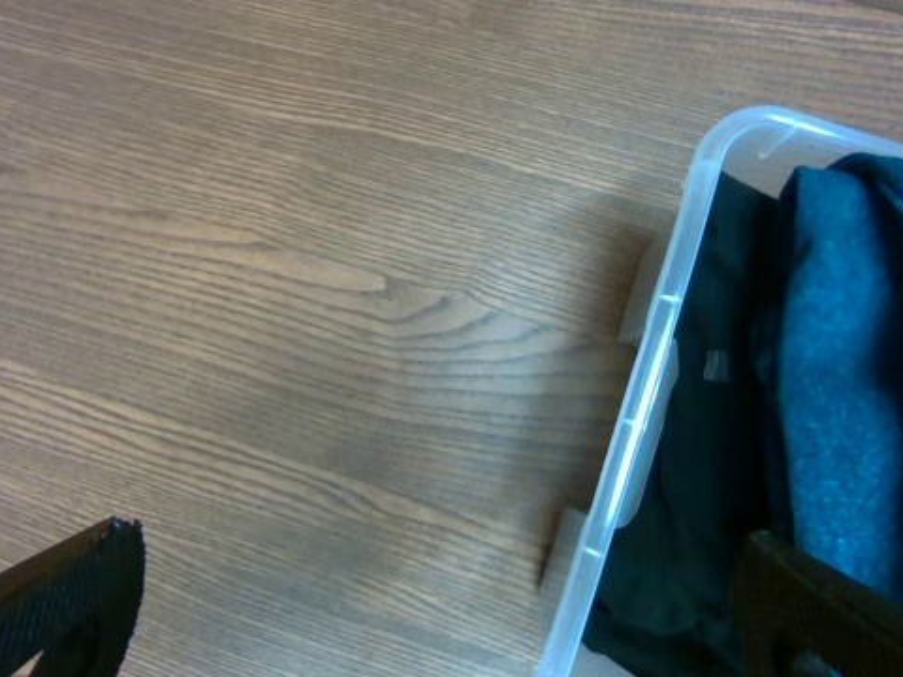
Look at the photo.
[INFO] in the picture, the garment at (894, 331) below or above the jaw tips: Above.
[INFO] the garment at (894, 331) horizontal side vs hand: Right.
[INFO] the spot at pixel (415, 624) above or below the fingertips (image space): Below.
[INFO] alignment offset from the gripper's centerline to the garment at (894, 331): Right by 175 millimeters, down by 26 millimeters.
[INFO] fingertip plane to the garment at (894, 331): 138 millimeters.
